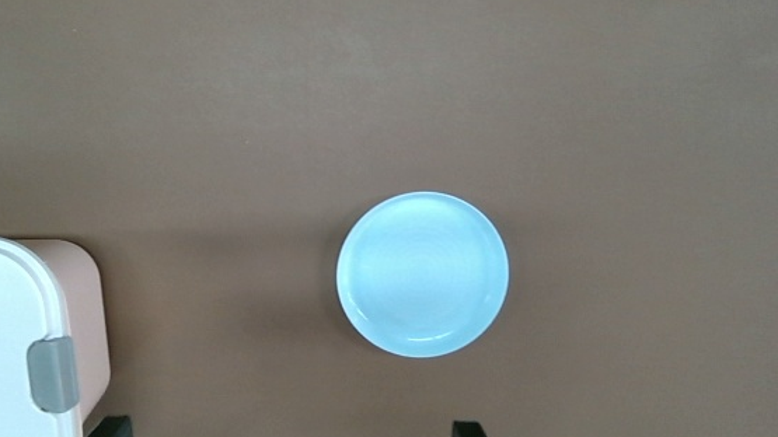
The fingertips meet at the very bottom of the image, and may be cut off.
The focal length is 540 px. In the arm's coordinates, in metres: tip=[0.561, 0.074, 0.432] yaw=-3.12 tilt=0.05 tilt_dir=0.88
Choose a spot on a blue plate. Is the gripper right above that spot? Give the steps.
Blue plate: pixel (421, 272)
Going straight down, the gripper lands at: (331, 229)
Gap right in the image ≈ 0.097 m
Gap up in the image ≈ -0.048 m
Image right, in the arm's axes = (cos(yaw), sin(yaw)) = (cos(-3.12), sin(-3.12)) = (-1.000, -0.022)
Image up, in the arm's axes = (-sin(yaw), cos(yaw)) = (0.022, -1.000)
Move = gap right × image right + gap up × image up = 0.097 × (-1.000, -0.022) + (-0.048) × (0.022, -1.000) = (-0.098, 0.046) m
Target = tip + move = (0.561, 0.074) + (-0.098, 0.046) = (0.463, 0.120) m
Distance to move = √((-0.098)² + 0.046²) = 0.108 m
Lined up (within 0.02 m)? 0.108 ≥ 0.02, so no
